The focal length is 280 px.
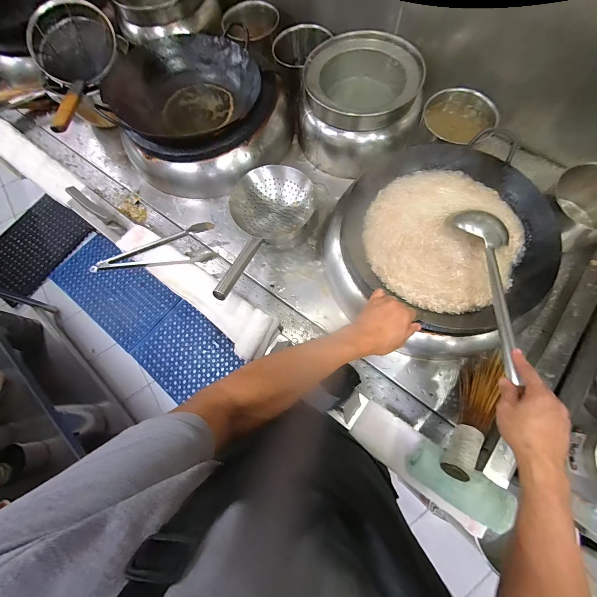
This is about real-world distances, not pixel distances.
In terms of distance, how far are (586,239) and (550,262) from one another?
26.4 cm

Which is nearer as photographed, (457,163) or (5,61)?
(457,163)

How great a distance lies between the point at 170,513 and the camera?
180 millimetres

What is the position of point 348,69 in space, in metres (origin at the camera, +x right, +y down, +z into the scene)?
(0.149, -0.680, 0.818)

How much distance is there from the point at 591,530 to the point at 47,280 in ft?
8.274

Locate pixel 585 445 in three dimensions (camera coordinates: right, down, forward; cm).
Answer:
(50.4, 25.8, 48.4)

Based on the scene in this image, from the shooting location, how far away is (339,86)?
85.3cm

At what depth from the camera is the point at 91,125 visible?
1025mm

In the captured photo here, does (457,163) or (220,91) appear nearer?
(457,163)

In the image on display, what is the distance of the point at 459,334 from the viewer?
1.887ft

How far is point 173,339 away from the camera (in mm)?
1583

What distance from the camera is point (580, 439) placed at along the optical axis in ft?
1.626

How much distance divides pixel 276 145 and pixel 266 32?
49.9 centimetres

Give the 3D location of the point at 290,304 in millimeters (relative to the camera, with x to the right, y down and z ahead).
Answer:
(-23, 18, 761)

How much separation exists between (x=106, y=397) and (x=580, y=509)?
170.3 cm

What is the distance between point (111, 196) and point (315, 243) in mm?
701

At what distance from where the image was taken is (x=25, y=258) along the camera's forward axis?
1.852 metres

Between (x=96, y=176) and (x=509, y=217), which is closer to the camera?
(x=509, y=217)

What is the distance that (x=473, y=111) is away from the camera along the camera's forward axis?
0.807m

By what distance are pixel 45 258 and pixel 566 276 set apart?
8.922 feet

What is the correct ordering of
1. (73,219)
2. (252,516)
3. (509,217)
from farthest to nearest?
1. (73,219)
2. (509,217)
3. (252,516)

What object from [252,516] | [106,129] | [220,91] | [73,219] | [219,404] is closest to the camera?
[252,516]

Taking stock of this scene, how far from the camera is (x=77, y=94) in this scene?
31.98 inches
